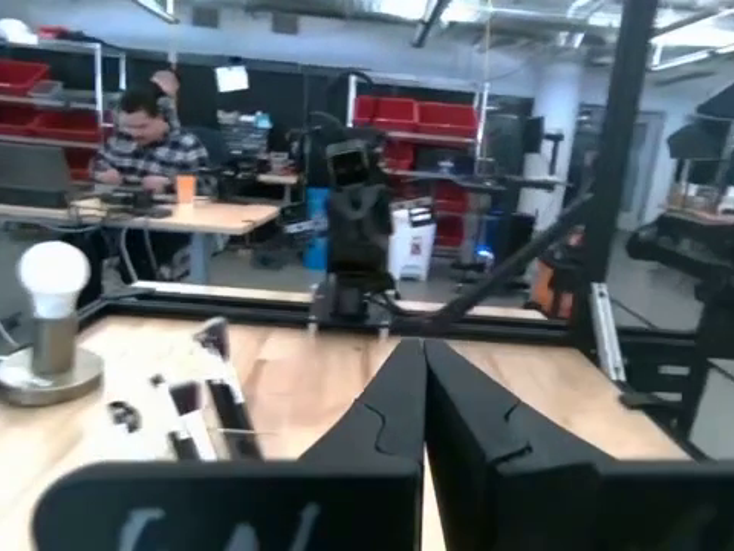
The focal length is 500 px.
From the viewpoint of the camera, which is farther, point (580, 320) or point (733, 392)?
point (733, 392)

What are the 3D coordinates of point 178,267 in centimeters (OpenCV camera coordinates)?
(-85.9, -3.8, 227.4)

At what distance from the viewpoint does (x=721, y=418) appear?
2.27 m

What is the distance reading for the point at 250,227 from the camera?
1982 mm

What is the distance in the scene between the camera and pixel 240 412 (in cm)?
37.7

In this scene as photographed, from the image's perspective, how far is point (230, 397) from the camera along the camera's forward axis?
14.85 inches

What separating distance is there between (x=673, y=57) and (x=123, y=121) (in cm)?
440.3

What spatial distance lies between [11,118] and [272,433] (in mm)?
4324

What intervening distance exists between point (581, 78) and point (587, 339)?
376.0 cm

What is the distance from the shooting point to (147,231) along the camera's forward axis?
2.04 meters

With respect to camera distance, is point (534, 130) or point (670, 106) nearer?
point (534, 130)

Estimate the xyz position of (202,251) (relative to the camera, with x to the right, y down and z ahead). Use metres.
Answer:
(-0.745, -0.107, 2.267)

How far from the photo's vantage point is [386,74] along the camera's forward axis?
4.16 m

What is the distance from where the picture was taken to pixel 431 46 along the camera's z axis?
4.17 meters

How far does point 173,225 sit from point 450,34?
10.692 ft

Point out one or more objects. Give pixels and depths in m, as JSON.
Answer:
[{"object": "desk", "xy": [227, 218], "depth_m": 2.065}, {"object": "brushes", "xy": [233, 412], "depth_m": 0.373}]

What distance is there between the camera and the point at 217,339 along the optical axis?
0.39 metres

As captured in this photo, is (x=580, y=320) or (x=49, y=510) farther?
(x=580, y=320)
